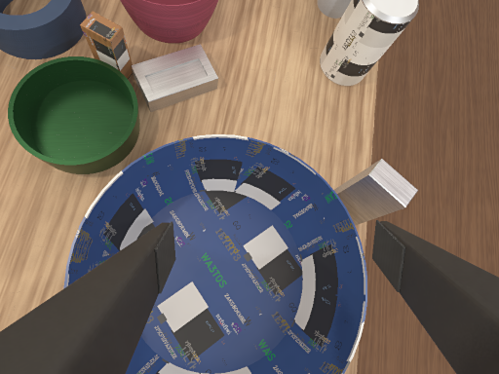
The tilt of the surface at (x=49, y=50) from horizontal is 90 deg.
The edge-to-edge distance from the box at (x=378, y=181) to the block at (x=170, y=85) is 0.19 metres.
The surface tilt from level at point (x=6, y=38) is 90 deg.
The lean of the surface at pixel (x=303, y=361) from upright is 17 deg.
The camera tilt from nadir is 19 deg.
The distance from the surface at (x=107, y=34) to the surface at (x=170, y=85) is 0.08 metres.
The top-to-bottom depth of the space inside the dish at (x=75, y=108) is 0.03 metres.
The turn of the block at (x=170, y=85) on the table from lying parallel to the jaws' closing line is 27 deg.
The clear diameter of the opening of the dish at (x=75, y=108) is 0.11 metres.
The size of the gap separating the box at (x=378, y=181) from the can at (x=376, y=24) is 0.16 metres.
